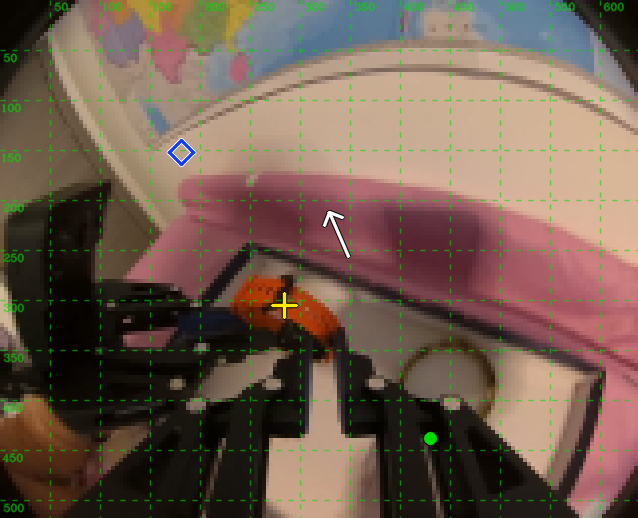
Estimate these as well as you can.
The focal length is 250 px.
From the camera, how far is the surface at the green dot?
6.2 centimeters
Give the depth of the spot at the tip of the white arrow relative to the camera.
23.1 centimeters
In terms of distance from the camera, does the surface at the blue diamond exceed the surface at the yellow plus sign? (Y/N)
Y
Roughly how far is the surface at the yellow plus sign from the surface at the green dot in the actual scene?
8.6 centimeters
